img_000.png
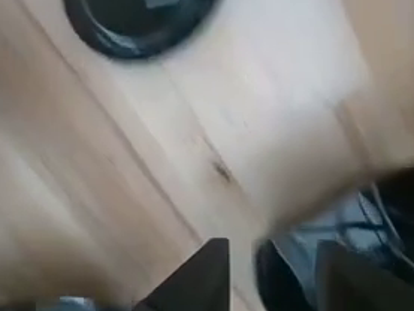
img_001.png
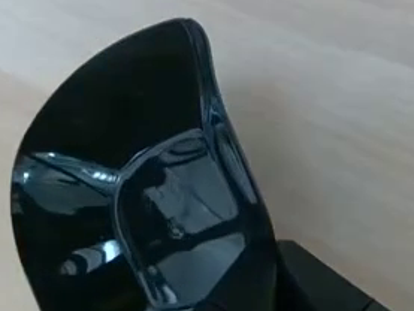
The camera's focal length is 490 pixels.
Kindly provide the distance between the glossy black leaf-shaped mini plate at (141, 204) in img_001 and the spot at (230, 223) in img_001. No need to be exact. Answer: Best guess: 2 centimetres.
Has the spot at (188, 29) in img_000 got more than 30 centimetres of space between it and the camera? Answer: No.
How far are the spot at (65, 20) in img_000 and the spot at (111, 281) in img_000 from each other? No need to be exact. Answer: roughly 11 centimetres
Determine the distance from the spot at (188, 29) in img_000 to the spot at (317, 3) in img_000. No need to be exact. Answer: About 5 centimetres.
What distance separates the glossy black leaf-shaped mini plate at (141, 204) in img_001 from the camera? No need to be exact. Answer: The camera is 11 centimetres from the glossy black leaf-shaped mini plate at (141, 204) in img_001.
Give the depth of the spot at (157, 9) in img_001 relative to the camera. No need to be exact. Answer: About 14 centimetres from the camera.
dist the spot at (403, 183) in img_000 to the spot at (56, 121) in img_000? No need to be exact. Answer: Looks like 13 centimetres.
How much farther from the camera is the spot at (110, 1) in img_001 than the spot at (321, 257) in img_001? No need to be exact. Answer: Depth difference is 2 centimetres.
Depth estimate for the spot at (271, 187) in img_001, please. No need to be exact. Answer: Roughly 13 centimetres.
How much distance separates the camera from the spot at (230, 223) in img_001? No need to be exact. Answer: Estimated at 10 centimetres.
